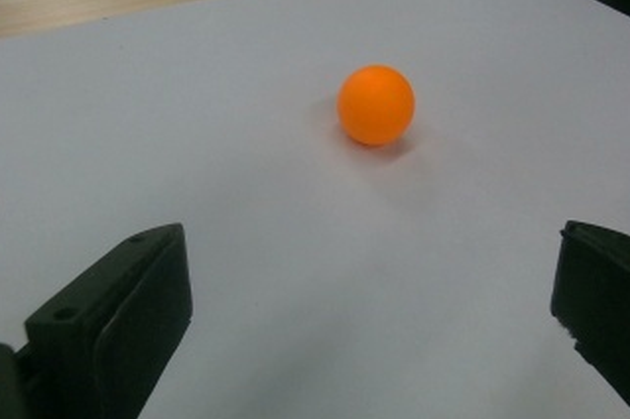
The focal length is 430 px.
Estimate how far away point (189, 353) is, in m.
0.150
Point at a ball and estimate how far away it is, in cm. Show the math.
Location: (377, 105)
Opposite edges: (376, 65), (376, 146)
Apparent size = 146 - 65 = 81 px
True size ≈ 3.9 cm
Depth = focal length · true size / apparent size = 430 · 3.9 / 81 = 20.7 cm
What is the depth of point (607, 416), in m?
0.154
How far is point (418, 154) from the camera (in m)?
0.231
